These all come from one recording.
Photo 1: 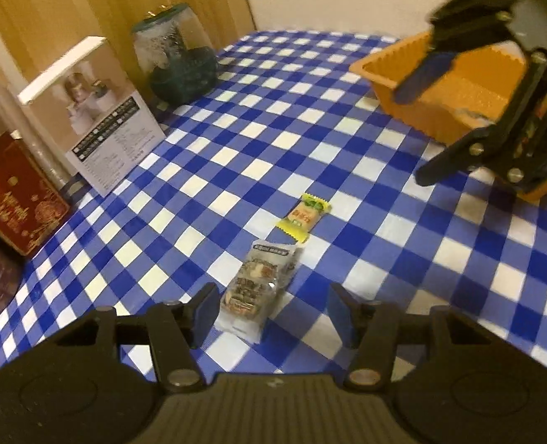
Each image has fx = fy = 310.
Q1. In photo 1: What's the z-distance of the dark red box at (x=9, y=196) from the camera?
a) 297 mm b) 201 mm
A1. a

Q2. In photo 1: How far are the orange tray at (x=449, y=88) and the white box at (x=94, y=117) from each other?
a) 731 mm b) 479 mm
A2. b

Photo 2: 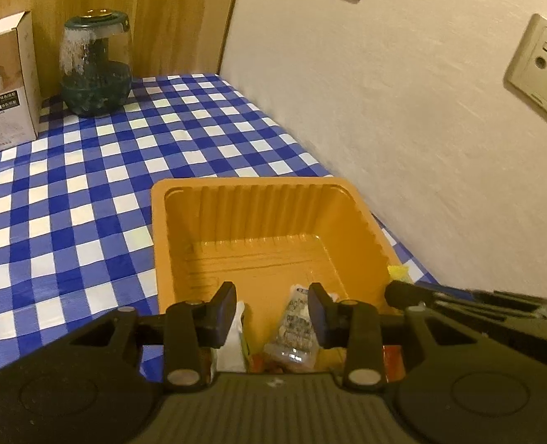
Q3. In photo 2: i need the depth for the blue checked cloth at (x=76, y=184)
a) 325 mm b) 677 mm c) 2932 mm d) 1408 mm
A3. a

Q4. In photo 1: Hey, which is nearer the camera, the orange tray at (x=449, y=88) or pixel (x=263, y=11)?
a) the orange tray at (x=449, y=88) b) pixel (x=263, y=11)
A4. a

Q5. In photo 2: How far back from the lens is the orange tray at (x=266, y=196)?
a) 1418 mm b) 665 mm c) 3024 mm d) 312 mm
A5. d

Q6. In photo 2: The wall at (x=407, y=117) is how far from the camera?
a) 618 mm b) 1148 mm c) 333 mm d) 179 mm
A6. c

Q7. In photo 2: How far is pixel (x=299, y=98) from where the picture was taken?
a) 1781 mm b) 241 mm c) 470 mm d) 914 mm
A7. c

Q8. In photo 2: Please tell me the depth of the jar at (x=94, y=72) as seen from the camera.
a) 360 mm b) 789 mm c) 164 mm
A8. a

